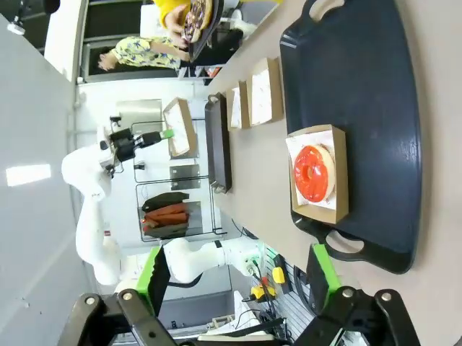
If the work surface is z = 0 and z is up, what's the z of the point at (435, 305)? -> Approx. 0cm
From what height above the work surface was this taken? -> Approx. 28cm
